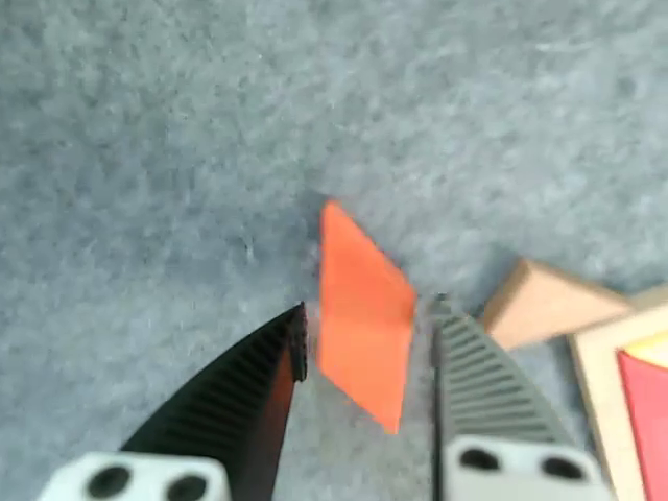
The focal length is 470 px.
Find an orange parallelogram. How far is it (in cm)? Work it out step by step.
Position in the image: (360, 313)
Edges: (320, 316), (414, 315)
Apparent size = sqrt((414 - 320)^2 + (316 - 315)^2) = 94 px
Real size ≈ 2.6 cm
Distance = focal length * real size / apparent size = 470 * 2.6 / 94 = 13.0 cm
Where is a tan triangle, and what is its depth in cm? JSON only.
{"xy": [543, 303], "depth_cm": 12.4}
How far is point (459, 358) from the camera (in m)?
0.100
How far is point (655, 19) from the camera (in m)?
0.100
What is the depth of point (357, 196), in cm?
11.9
